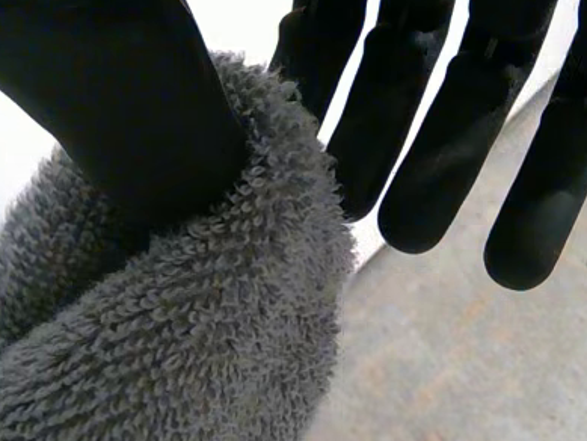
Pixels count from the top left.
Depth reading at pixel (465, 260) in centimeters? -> 92.5 centimeters
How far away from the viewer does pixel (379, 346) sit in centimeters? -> 92.2 centimeters
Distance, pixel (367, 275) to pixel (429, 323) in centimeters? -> 15.2 centimeters
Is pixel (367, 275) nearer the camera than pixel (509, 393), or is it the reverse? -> Pixel (509, 393)
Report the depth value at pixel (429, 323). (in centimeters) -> 89.6 centimeters
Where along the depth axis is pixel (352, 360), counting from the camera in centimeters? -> 93.3 centimeters
